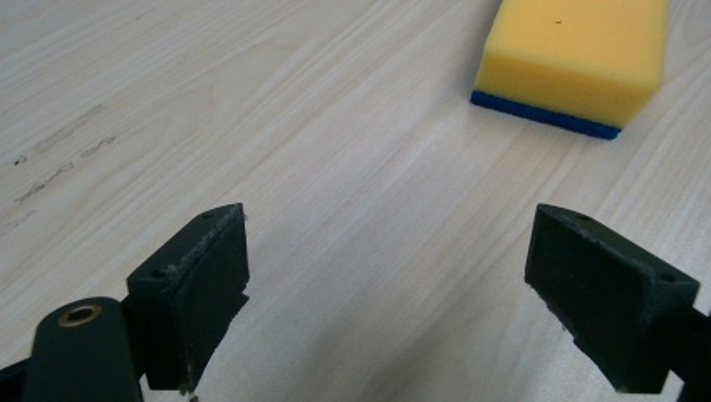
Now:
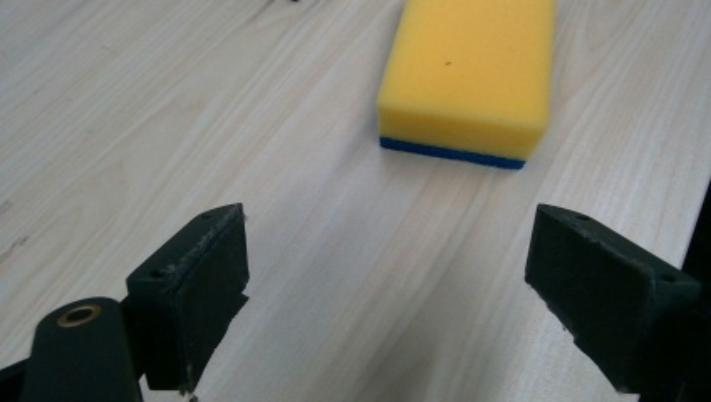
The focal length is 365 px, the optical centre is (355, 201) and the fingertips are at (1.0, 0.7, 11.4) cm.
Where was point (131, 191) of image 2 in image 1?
[218, 111]
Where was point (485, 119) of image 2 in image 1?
[594, 74]
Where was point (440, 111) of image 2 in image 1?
[548, 61]
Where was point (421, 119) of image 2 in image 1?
[526, 70]
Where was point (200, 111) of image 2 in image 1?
[293, 51]
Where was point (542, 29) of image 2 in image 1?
[656, 2]
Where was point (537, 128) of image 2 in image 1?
[648, 86]
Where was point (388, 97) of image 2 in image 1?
[497, 43]
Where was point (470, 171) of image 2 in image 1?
[558, 138]
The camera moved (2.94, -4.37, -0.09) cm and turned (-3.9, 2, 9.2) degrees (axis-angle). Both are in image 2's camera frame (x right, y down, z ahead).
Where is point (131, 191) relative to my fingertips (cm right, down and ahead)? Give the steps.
Same point in image 1: (218, 111)
Lens distortion: small
Without the rotation = (218, 111) rotated by (3.9, -2, -9.2) degrees = (186, 108)
Shift in y = 108 - 191 = -83 px
Pixels from centre = 108 - 201 = -93 px
Depth = (focal length · move down - pixels from centre · move ahead) / shift = (365 · (-4.37) - (-93) · (-0.09)) / (-83) = (-1595.05 - 8.37) / (-83) = -1603.42 / (-83) = 19.3 cm
Right of the camera = (x - centre x) · depth / focal length = (131 - 355) · 19.3 / 365 = -11.8 cm
Down from the camera = (y - centre y) · depth / focal length = (191 - 201) · 19.3 / 365 = -0.5 cm
From the fingertips = (right, down, depth) - fingertips = (-11.8, -0.5, 19.3) - (1.0, 0.7, 11.4) = (-12.8, -1.2, 7.9) cm
Would the fingertips close on that exact spot? no
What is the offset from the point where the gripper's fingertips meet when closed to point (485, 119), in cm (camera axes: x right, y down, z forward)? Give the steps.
Same point in image 1: (594, 74)
Lens distortion: small
Without the rotation = (594, 74) rotated by (3.9, -2, -9.2) degrees = (558, 12)
Shift in y = 12 - 119 = -107 px
Pixels from centre = 12 - 201 = -189 px
Depth = (focal length · move down - pixels from centre · move ahead) / shift = (365 · (-4.37) - (-189) · (-0.09)) / (-107) = (-1595.05 - 17.01) / (-107) = -1612.06 / (-107) = 15.1 cm
Right of the camera = (x - centre x) · depth / focal length = (485 - 355) · 15.1 / 365 = 5.4 cm
Down from the camera = (y - centre y) · depth / focal length = (119 - 201) · 15.1 / 365 = -3.4 cm
From the fingertips = (right, down, depth) - fingertips = (5.4, -3.4, 15.1) - (1.0, 0.7, 11.4) = (4.4, -4.1, 3.7) cm
Would the fingertips close on that exact spot? no
